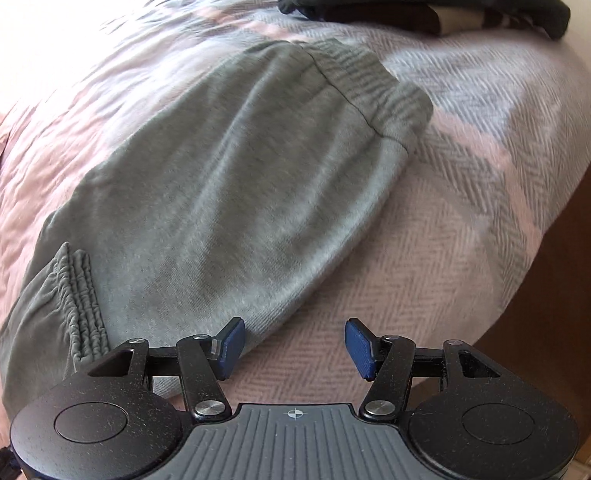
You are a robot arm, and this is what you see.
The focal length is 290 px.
Input: Camera distance of the point at (375, 21)? Measure in cm.
Output: ~27.4 cm
Input: Is the point at (271, 150) out past 9 cm from the camera? Answer yes or no.
Output: yes
Input: In this picture, how far from the camera is the point at (140, 109)? Measure in cm.
Output: ~29.1 cm
Input: Find the depth of the point at (334, 165). Measure in cm.
Output: ~17.0 cm
Input: I'd like to know the distance between the point at (375, 21) and the point at (473, 229). Measure in cm.
Output: ~29.0 cm
Input: Camera distance of the point at (305, 297)? Measure in cm.
Output: ~16.2 cm
Input: Tell me if the point at (473, 229) is beyond 9 cm from the camera. Answer yes or no.
Output: yes
Input: distance camera the point at (325, 132)
Measure in cm.
Output: ~17.5 cm
